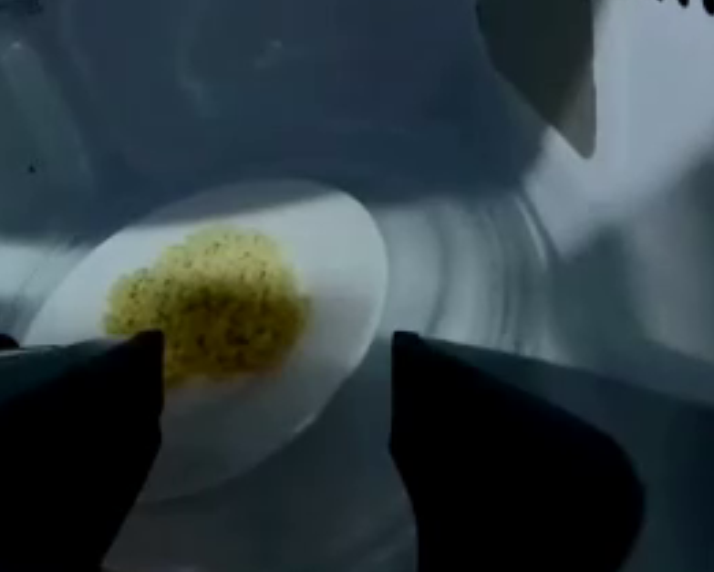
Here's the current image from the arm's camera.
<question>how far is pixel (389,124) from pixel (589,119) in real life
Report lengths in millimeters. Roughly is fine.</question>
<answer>~175mm</answer>
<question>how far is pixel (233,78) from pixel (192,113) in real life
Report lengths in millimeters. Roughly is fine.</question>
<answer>~43mm</answer>
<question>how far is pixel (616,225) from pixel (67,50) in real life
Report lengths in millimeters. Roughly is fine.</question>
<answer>~336mm</answer>
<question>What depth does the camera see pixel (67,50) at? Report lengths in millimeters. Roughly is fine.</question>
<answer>219mm from the camera.</answer>
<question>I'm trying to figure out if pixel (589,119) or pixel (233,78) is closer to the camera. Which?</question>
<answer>It looks like pixel (589,119) is nearer.</answer>
